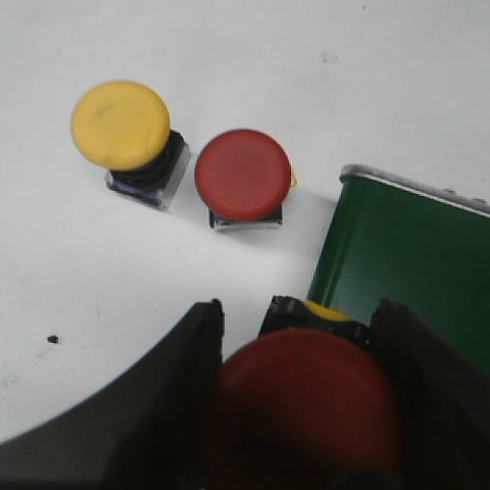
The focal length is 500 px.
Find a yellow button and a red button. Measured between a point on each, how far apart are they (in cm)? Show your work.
Yellow button: pixel (120, 117), depth ≈ 20.2 cm
Red button: pixel (243, 174), depth ≈ 19.9 cm
Difference across the image ≈ 5.4 cm
Depth difference = 20.2 - 19.9 = 0.3 cm
Total distance = √(difference across the image² + depth difference²) = √(5.4² + 0.3²) = 5.4 cm
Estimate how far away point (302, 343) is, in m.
0.10
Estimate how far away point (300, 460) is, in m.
0.09
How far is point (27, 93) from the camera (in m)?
0.28
